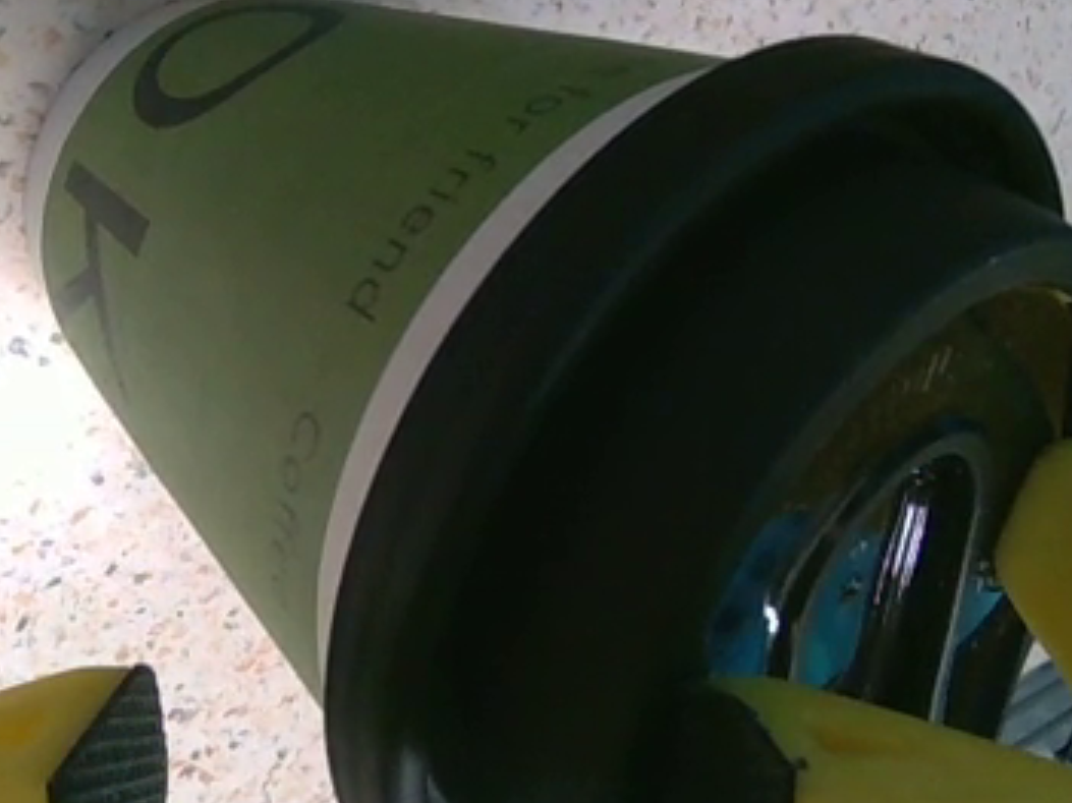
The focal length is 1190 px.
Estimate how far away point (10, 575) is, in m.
0.189
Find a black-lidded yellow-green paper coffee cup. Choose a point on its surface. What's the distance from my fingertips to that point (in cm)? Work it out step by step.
Where the fingertips would meet: pixel (419, 728), depth ~ 9.3 cm
Black-lidded yellow-green paper coffee cup: pixel (358, 248), depth ~ 9.7 cm
Ahead = object depth - fingertip depth = 9.7 - 9.3 = 0.4 cm
Right of the fingertips ~ -0.5 cm
Down from the fingertips ~ -3.8 cm
Total distance = sqrt(ahead**2 + right**2 + down**2) = sqrt(0.4**2 + (-0.5)**2 + (-3.8)**2) = 3.9 cm
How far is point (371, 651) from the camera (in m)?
0.082
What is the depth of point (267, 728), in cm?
23.9
